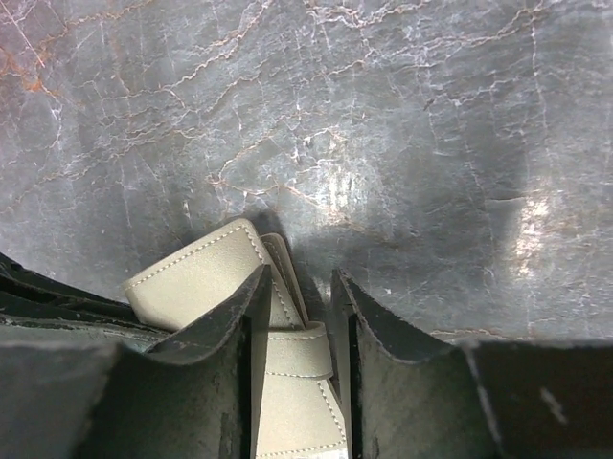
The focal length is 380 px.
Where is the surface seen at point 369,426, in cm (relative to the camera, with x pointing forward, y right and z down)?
(6.5, 1.1, 3.4)

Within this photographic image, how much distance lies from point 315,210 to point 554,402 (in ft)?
0.403

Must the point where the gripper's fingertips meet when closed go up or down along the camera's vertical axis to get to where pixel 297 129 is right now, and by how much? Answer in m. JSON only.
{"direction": "up", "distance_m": 0.057}

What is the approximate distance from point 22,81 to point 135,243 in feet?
0.372

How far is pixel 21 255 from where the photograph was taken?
252 millimetres

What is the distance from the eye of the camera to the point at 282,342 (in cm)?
15.2

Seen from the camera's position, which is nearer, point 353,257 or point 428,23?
point 428,23

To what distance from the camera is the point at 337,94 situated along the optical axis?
0.447 ft

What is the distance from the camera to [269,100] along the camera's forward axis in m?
0.148

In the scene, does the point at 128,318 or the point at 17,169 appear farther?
the point at 17,169

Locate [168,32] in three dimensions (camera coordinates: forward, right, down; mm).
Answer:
(160, -59, -86)

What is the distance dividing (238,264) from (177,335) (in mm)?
71

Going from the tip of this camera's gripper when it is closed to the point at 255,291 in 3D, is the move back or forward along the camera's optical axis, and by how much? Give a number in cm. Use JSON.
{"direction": "back", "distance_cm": 3.5}

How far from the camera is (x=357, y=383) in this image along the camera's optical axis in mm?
76

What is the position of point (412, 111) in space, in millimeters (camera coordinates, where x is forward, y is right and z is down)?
(127, 36, -41)

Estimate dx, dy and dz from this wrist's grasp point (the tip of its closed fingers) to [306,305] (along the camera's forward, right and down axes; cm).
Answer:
(1.4, 0.3, 1.5)

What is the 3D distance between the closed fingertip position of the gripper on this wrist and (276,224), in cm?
2.5

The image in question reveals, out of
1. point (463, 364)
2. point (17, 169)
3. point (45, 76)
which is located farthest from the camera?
point (17, 169)

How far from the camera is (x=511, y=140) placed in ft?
0.382

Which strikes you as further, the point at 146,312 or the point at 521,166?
the point at 146,312

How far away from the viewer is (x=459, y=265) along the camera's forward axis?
0.434 feet

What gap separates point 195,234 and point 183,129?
0.049 meters

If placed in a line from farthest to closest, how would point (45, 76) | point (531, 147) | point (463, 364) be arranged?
point (45, 76)
point (531, 147)
point (463, 364)

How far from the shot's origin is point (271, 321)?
0.153 m

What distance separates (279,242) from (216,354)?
0.093m

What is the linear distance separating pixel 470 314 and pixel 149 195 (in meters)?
0.155

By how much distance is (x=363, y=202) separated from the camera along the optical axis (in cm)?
14.2
